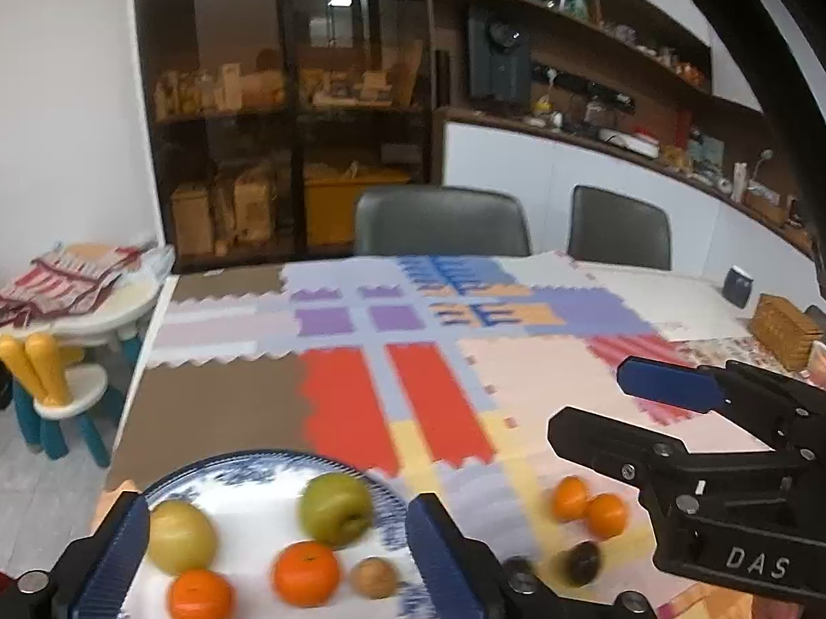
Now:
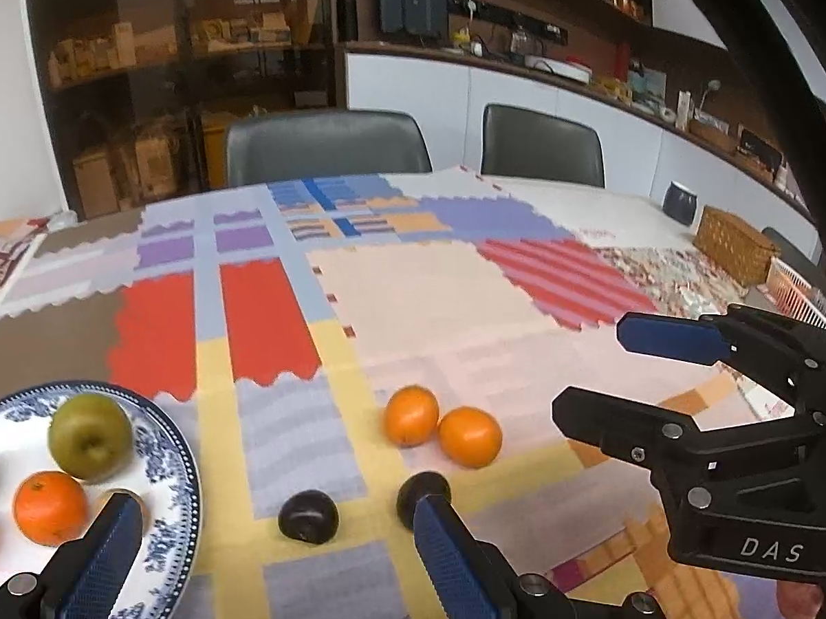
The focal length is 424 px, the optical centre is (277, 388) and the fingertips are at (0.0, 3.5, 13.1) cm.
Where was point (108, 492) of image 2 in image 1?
[361, 560]
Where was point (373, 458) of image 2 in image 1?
[545, 531]
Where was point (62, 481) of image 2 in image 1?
[324, 551]
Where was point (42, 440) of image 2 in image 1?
[281, 509]
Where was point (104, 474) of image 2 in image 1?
[349, 543]
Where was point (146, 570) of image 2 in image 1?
out of view
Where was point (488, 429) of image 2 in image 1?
[621, 510]
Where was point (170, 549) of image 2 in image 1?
[421, 604]
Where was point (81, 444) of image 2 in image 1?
[343, 519]
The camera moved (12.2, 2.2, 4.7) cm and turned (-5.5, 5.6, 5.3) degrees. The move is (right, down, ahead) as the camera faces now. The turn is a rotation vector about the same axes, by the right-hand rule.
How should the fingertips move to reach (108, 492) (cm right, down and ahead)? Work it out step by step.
Match in image 1: (361, 560)
Lens distortion: too large to triangulate
Depth ≈ 20.1 cm
Right of the camera ≈ -8.7 cm
Down from the camera ≈ 5.3 cm
From the fingertips = (right, down, depth) - fingertips = (-8.7, 5.3, 20.1) - (0.0, 3.5, 13.1) = (-8.7, 1.8, 7.0) cm
Between the fingers? no
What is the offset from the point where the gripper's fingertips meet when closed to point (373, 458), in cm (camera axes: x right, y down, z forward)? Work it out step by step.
Match in image 1: (545, 531)
Lens distortion: too large to triangulate
Depth ≈ 22.9 cm
Right of the camera ≈ 5.3 cm
Down from the camera ≈ 3.9 cm
From the fingertips = (right, down, depth) - fingertips = (5.3, 3.9, 22.9) - (0.0, 3.5, 13.1) = (5.3, 0.4, 9.8) cm
Between the fingers? no
